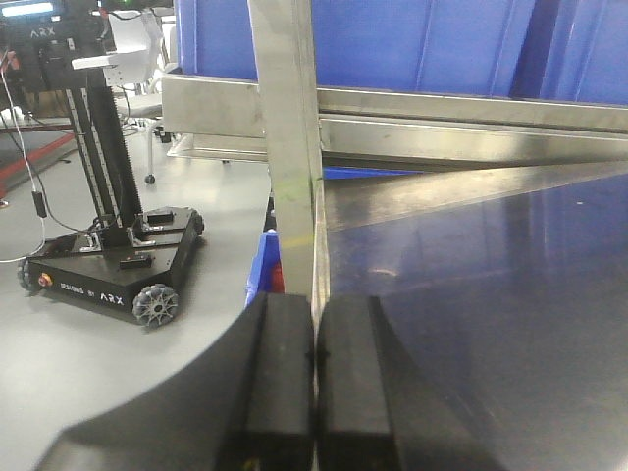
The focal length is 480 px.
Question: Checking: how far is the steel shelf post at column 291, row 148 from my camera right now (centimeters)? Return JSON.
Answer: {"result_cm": 58.4}

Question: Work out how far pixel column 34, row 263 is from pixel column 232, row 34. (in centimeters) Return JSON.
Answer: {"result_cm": 133.2}

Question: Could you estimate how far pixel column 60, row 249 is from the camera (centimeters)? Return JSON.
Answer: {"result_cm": 169.1}

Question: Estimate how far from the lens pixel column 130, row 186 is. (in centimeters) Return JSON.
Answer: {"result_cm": 165.8}

